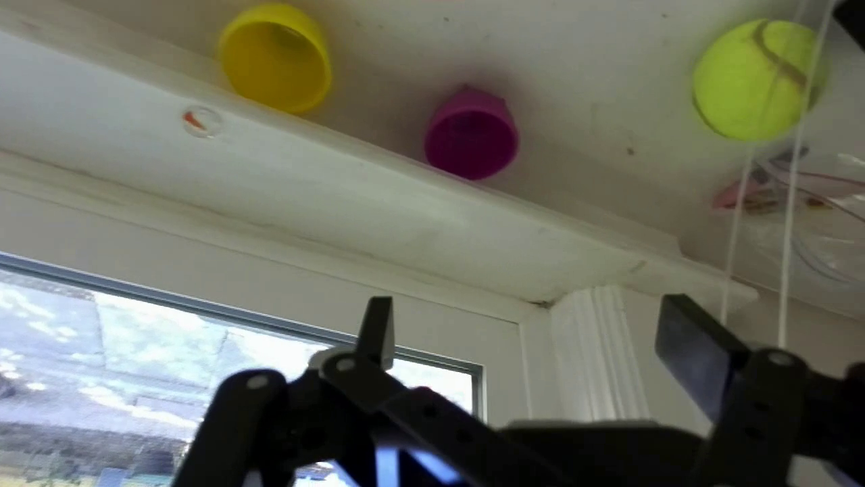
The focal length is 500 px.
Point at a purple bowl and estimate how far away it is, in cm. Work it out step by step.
Location: (473, 137)
Opposite edges: (432, 118), (516, 152)
Apparent size = sqrt((516 - 432)^2 + (152 - 118)^2) = 91 px
True size: about 5.8 cm
Depth = focal length * true size / apparent size = 500 * 5.8 / 91 = 31.9 cm
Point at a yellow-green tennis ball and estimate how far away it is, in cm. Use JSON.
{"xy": [767, 48], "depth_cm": 24.7}
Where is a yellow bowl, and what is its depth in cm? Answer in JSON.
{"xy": [274, 58], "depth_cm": 28.8}
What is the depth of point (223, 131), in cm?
25.6
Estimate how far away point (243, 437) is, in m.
0.09
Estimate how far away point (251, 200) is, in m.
0.30
